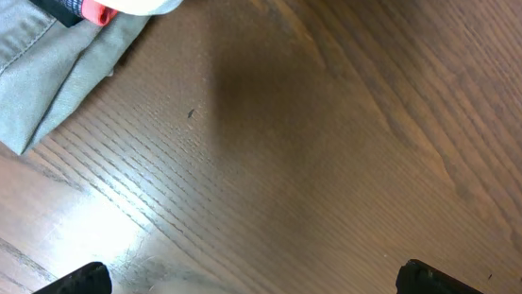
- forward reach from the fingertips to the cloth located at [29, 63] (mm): 97
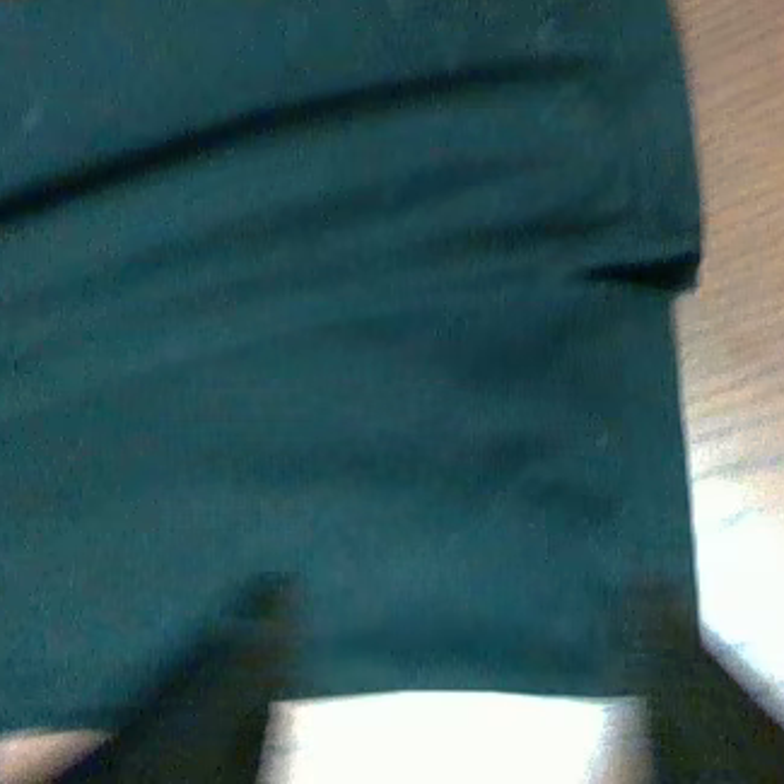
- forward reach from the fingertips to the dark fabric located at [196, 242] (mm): 193
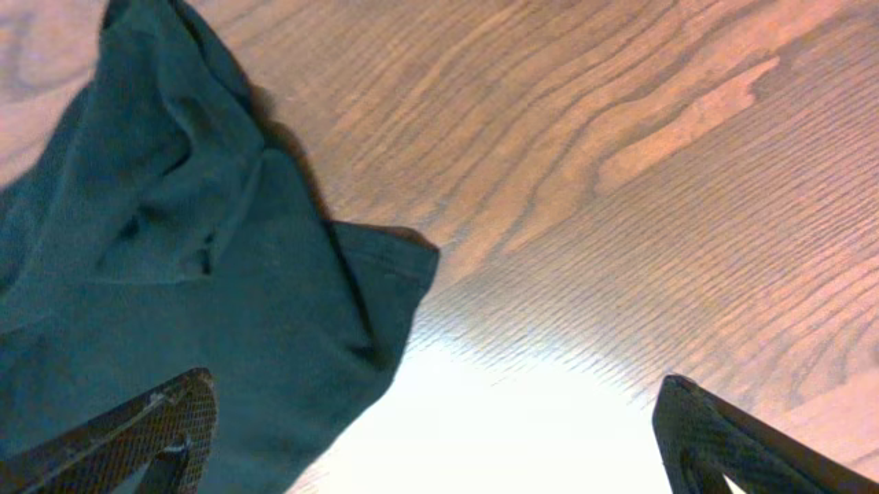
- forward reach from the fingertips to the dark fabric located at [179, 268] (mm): 169
